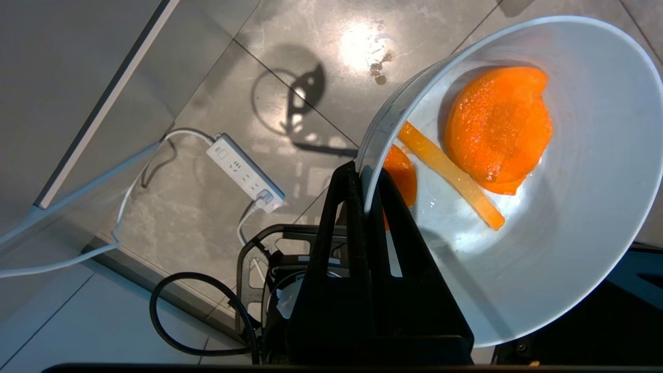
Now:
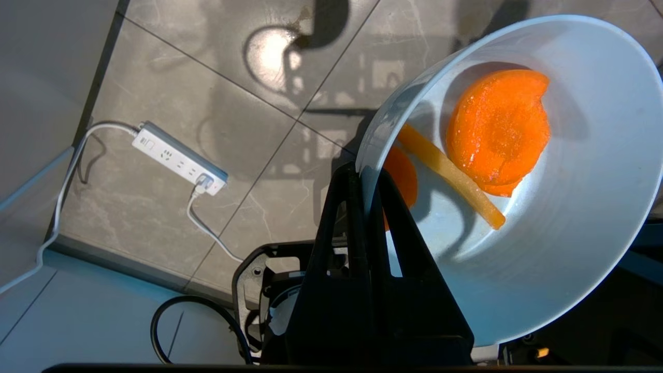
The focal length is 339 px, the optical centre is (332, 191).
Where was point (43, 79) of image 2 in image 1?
[188, 60]
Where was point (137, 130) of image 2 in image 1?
[213, 140]
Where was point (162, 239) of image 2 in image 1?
[201, 256]
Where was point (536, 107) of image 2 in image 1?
moved
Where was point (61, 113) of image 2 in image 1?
[173, 102]
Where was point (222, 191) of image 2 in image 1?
[277, 211]
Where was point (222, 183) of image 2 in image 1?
[280, 202]
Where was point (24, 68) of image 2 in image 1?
[190, 43]
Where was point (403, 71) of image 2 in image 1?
hidden
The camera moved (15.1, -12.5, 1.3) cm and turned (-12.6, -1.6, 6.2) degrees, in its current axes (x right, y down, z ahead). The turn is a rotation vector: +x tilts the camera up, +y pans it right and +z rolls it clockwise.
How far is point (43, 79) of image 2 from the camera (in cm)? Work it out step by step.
Match in image 1: (188, 60)
Lens distortion: small
With the camera's turn undone = (188, 60) rotated by (12.6, 1.6, -6.2) degrees = (165, -14)
Shift in x = 165 − 43 = 122 px
Pixels from centre = 165 − 332 = -167 px
Depth = (focal length × move right − pixels from centre × move ahead) / shift = (339 × 15.1 − (-167) × 1.3) / 122 = (5118.9 − (-217.1)) / 122 = 5336 / 122 = 43.7 cm
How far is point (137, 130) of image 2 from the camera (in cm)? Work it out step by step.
Match in image 1: (213, 140)
Lens distortion: small
With the camera's turn undone = (213, 140) rotated by (12.6, 1.6, -6.2) degrees = (208, 75)
Shift in x = 208 − 137 = 71 px
Pixels from centre = 208 − 332 = -124 px
Depth = (focal length × move right − pixels from centre × move ahead) / shift = (339 × 15.1 − (-124) × 1.3) / 71 = (5118.9 − (-161.2)) / 71 = 5280.1 / 71 = 74.4 cm
